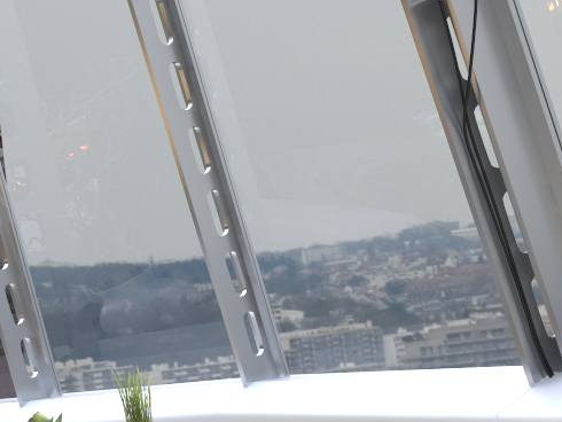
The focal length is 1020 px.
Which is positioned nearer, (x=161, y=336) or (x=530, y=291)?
(x=530, y=291)

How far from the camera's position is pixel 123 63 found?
475cm

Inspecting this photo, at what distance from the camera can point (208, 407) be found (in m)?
4.49

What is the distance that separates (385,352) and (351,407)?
1.79 feet

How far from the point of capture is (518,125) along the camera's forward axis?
3365mm

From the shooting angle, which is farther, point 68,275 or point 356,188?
point 68,275

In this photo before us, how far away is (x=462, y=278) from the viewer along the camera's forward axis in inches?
152

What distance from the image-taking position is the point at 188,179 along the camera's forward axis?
4.50 meters

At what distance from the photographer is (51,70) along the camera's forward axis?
192 inches

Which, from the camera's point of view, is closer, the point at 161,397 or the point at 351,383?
the point at 351,383

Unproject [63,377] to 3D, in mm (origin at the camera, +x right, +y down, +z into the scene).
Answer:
(-1147, 881, 5262)

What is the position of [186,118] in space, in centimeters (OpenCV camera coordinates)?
(-42, -41, 456)

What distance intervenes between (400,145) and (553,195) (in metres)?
0.67

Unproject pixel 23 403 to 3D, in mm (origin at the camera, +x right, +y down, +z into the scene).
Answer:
(-1307, 976, 5035)

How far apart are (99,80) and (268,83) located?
949 millimetres

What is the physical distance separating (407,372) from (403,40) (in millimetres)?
1360

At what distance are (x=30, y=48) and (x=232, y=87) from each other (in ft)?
3.57

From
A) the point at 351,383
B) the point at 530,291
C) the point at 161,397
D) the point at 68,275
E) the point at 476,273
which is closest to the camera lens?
the point at 530,291

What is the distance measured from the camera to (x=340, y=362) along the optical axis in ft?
14.9

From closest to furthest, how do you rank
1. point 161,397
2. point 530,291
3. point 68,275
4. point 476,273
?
1. point 530,291
2. point 476,273
3. point 161,397
4. point 68,275

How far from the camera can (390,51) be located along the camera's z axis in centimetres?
379

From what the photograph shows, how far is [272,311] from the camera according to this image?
188 inches

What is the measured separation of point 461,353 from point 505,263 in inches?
29.3
